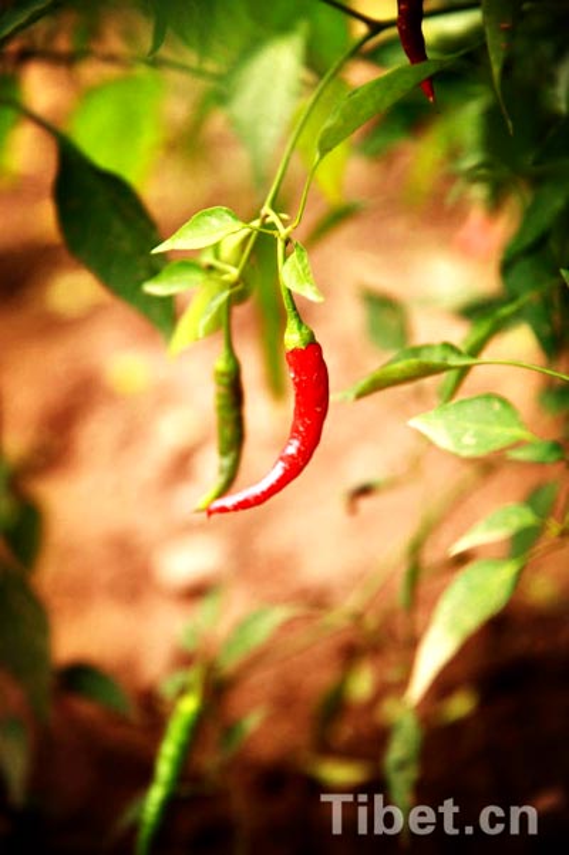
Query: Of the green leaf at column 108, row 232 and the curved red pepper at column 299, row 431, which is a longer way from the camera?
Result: Probably the green leaf.
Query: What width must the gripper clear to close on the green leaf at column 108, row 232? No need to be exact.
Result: Probably around 1 inch.
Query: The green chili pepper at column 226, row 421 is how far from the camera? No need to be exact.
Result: Estimated at 16 inches.
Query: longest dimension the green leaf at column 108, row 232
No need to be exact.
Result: It's about 3 inches long.
